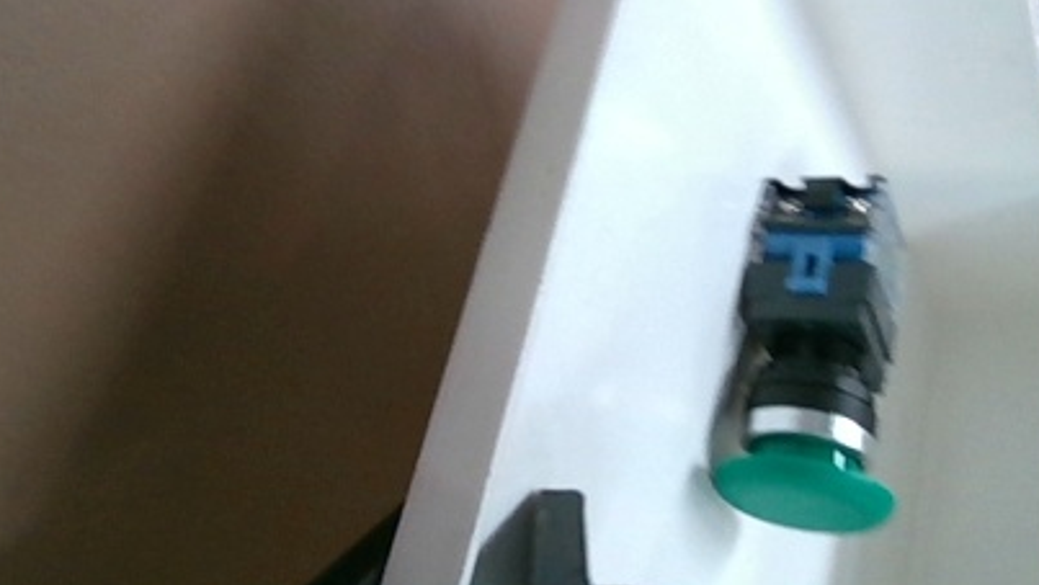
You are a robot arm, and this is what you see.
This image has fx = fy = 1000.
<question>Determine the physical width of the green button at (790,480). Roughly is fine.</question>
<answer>4cm, roughly.</answer>
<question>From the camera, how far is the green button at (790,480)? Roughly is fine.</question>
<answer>Its depth is about 22cm.</answer>
